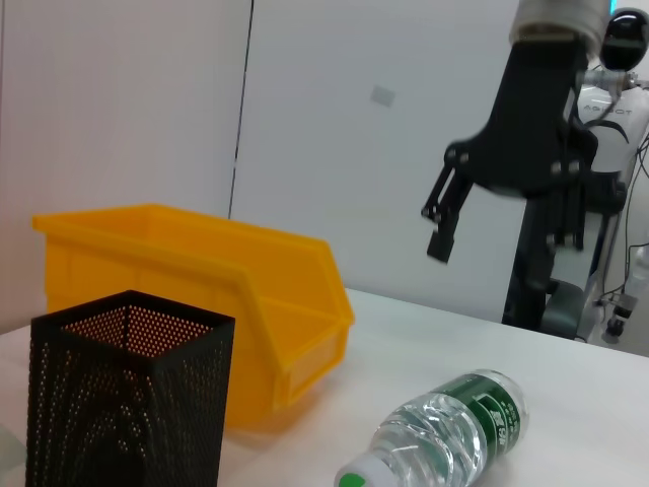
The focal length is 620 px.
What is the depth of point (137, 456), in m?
0.277
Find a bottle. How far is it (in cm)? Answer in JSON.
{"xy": [444, 436], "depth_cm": 36.4}
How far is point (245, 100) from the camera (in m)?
0.860
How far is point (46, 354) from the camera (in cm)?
28.8
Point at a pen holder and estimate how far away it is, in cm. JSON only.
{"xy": [129, 367], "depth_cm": 27.2}
